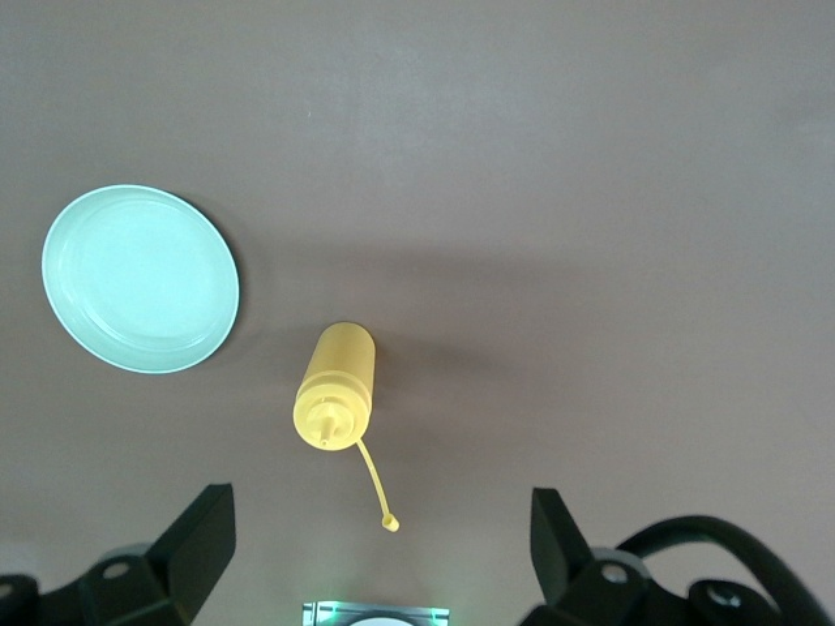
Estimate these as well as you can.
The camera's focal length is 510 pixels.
Pick the nearer of the yellow plastic squeeze bottle seen at <332, 411> and the mint-green plate seen at <140, 277>.
the yellow plastic squeeze bottle
In the real world, how wide is the mint-green plate seen at <140, 277>? Use centimeters. A rough figure will do.
roughly 20 centimetres
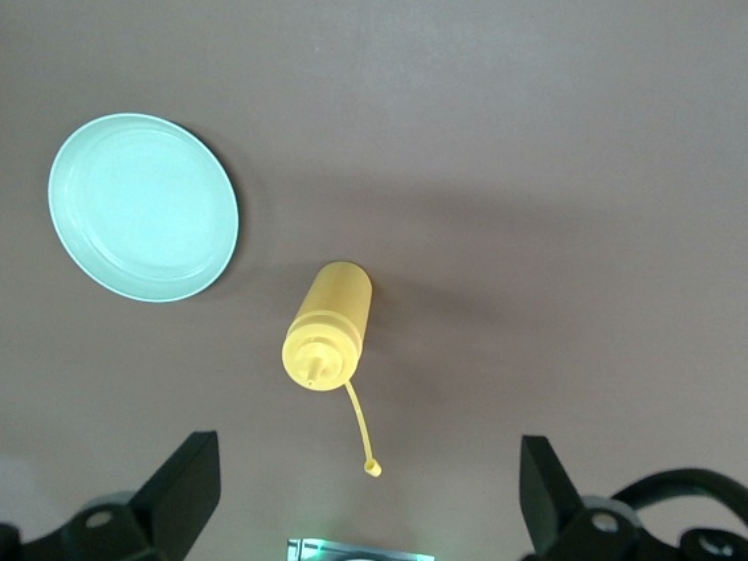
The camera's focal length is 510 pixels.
Pick the nearer of the yellow plastic squeeze bottle seen at <323, 343> and the mint-green plate seen at <142, 197>.
the yellow plastic squeeze bottle
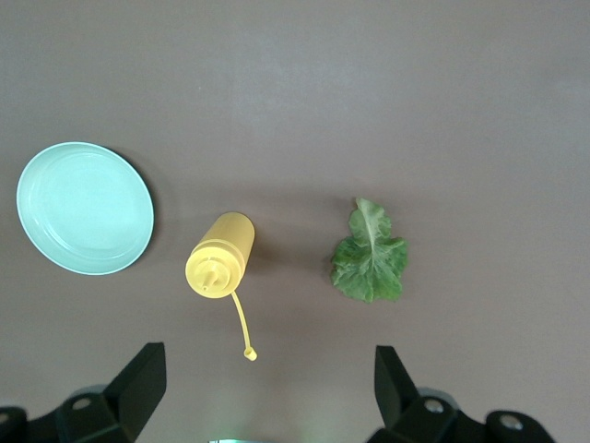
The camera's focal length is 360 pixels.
Pick the nearer of the yellow squeeze bottle seen at <216, 263> and the mint-green plate seen at <85, 207>.
the yellow squeeze bottle
